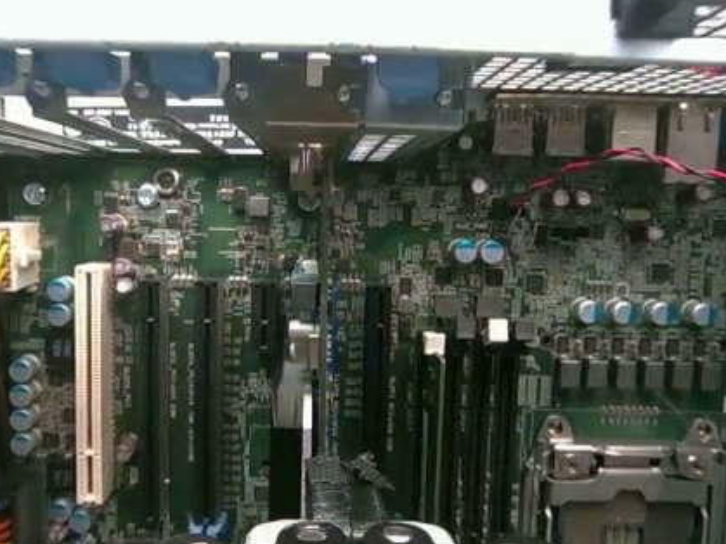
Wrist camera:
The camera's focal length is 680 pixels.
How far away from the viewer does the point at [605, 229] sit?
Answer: Close to 0.255 meters.
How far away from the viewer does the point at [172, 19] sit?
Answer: Close to 0.094 meters.
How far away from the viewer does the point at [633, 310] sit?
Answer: Close to 0.257 meters.
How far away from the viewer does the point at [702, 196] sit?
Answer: Close to 0.246 meters.
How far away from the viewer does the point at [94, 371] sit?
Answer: Close to 0.233 meters.
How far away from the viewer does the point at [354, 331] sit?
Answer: Close to 0.251 meters.
